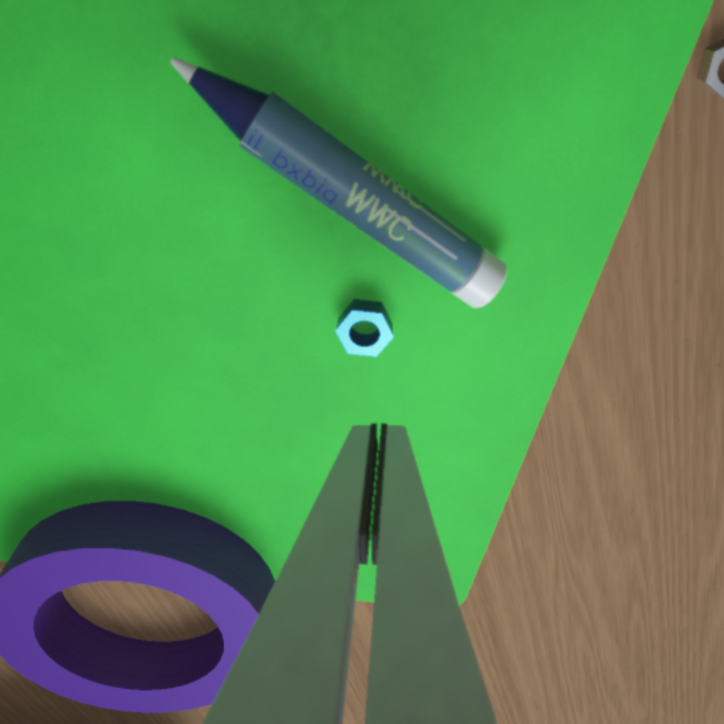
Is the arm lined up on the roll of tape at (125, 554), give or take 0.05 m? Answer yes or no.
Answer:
no
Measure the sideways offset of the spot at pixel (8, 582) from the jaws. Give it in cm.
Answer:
left: 14.6 cm
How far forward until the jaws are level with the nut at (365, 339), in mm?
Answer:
41 mm
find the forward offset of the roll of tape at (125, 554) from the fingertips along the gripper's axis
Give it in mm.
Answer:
25 mm
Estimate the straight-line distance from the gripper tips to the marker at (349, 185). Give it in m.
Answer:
0.070 m
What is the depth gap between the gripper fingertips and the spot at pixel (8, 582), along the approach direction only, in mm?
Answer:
25 mm
